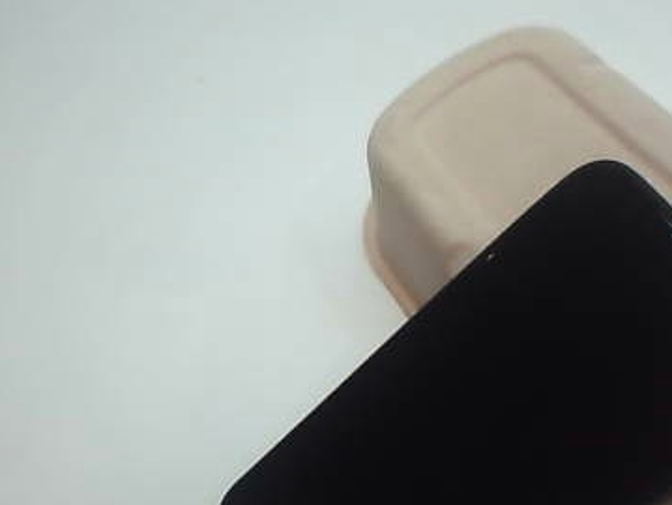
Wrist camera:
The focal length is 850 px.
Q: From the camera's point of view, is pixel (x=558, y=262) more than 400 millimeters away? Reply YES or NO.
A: NO
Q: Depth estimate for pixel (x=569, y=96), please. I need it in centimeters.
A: 26.4 centimeters
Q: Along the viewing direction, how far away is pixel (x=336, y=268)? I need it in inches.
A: 12.9 inches
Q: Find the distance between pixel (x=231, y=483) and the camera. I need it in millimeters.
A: 290 millimeters
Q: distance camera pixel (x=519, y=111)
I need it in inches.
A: 10.6 inches
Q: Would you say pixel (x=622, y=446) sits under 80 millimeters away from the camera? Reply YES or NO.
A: NO
